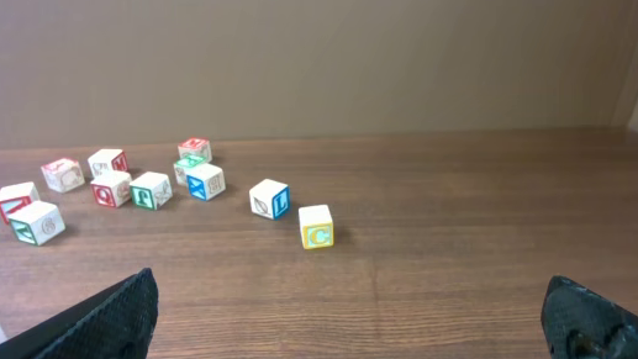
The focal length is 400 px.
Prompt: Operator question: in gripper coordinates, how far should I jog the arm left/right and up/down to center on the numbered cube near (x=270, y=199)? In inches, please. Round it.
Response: 3 inches to the left, then 6 inches down.

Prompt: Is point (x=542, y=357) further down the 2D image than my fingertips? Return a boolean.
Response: True.

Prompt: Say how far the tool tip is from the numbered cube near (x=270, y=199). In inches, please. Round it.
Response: Approx. 13 inches.

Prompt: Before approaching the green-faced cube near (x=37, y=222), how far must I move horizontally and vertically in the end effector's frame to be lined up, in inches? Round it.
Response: 12 inches to the left, then 6 inches down.

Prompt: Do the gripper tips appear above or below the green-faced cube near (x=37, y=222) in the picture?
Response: Below.

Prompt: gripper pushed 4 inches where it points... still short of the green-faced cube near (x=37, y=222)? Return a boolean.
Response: True

